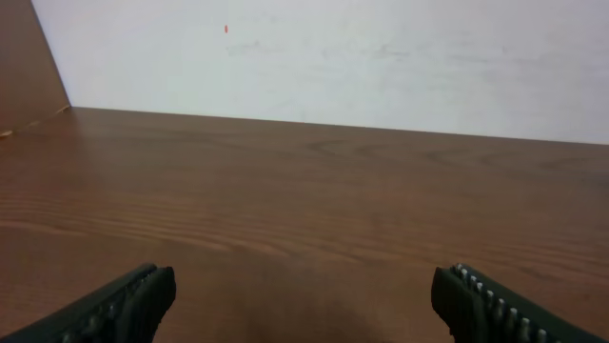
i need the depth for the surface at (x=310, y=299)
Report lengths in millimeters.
About 279 mm
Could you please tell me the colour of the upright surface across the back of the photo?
White
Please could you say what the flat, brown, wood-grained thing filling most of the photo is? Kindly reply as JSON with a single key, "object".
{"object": "tabletop"}
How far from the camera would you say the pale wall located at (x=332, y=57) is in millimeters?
About 552 mm
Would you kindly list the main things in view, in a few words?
Wooden tabletop, white wall, two black gripper fingers
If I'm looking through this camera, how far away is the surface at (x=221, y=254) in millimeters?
About 319 mm
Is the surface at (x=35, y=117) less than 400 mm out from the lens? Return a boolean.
False
